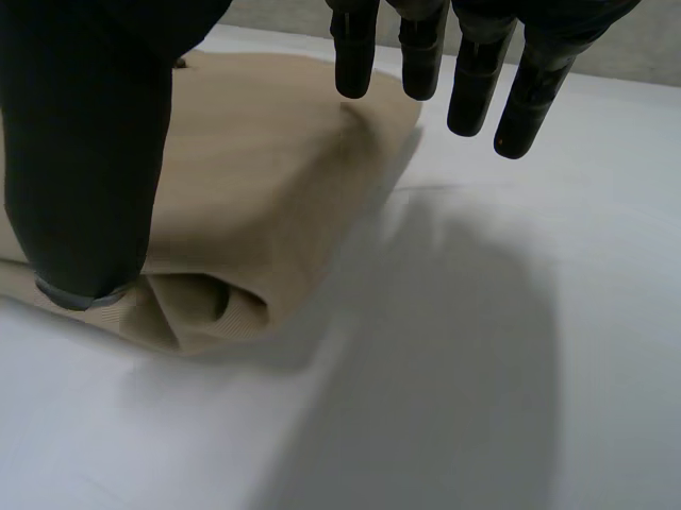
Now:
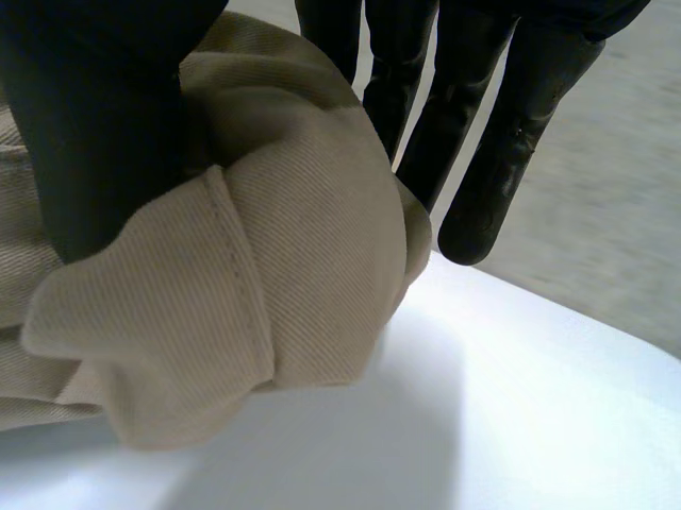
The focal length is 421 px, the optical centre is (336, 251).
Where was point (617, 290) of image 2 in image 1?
out of view
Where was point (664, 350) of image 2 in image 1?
out of view
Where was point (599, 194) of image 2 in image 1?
out of view
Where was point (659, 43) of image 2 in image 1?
out of view
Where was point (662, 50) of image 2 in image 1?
out of view
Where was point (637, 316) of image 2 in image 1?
out of view
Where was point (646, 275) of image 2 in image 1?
out of view
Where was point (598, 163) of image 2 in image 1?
out of view
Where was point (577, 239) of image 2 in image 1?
out of view
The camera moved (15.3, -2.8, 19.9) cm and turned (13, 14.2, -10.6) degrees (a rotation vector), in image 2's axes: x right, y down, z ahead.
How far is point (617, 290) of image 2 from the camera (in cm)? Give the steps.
In image 1: out of view, so can't triangulate
Estimated depth ≈ 44.1 cm
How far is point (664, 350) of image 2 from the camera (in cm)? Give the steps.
In image 1: out of view, so can't triangulate
Estimated depth ≈ 44.0 cm
